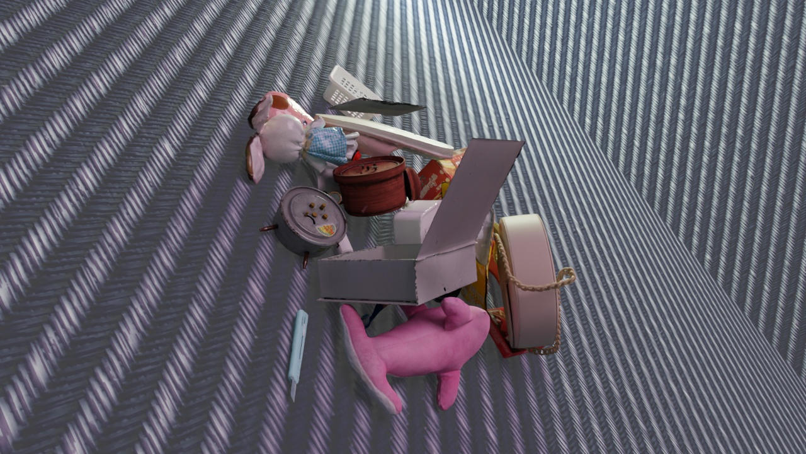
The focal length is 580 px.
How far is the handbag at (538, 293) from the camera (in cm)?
95.4
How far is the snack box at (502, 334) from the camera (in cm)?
104.7
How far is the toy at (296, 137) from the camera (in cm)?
90.8
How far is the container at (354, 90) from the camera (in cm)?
119.4
